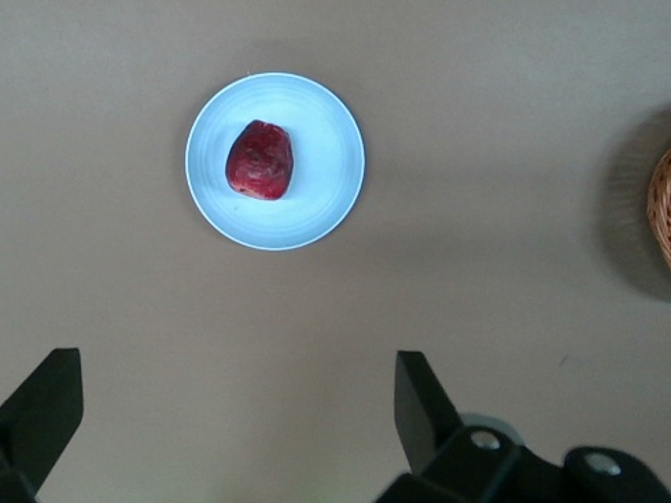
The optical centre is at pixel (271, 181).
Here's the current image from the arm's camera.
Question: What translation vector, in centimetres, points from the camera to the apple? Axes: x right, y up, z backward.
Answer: (-1.0, 2.1, -52.3)

